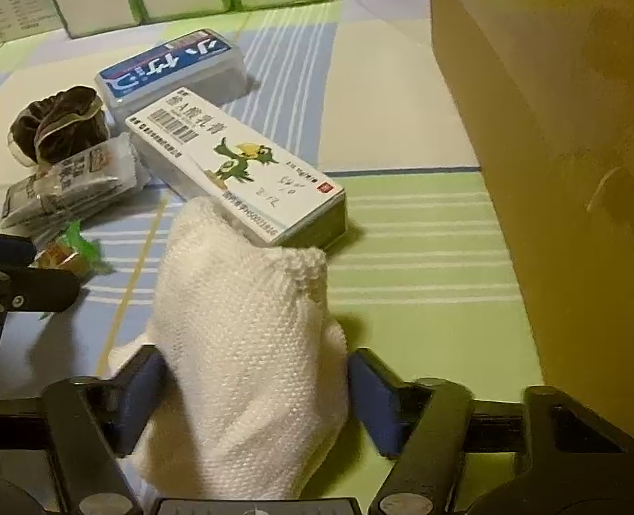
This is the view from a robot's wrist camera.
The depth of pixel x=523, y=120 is 16 cm.
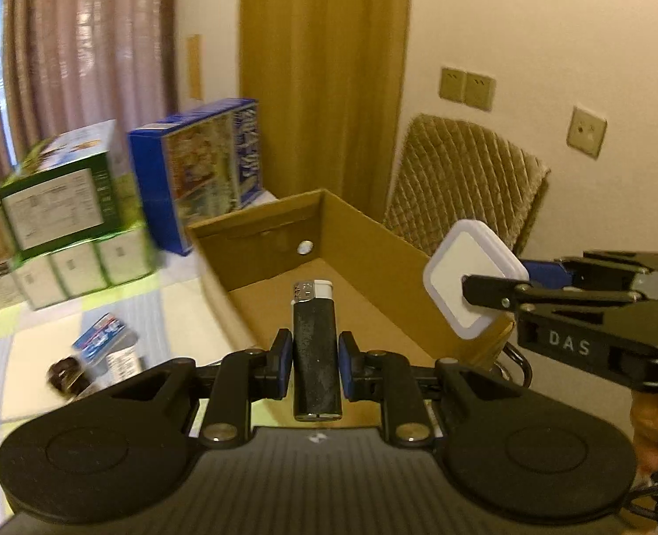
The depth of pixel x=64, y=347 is 36 cm.
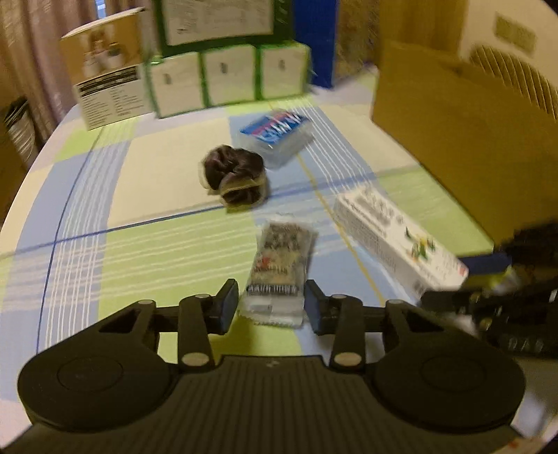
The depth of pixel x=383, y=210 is 21 cm.
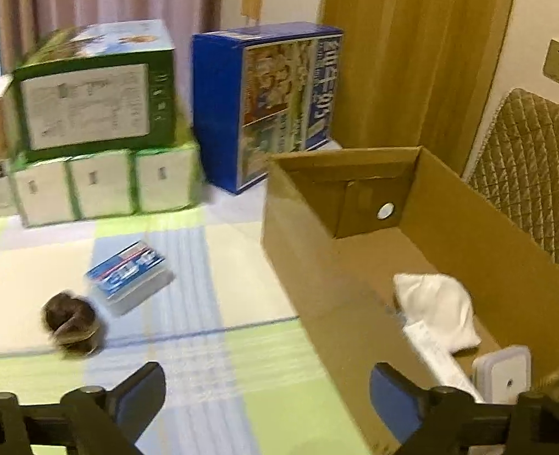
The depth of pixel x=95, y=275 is 41 cm.
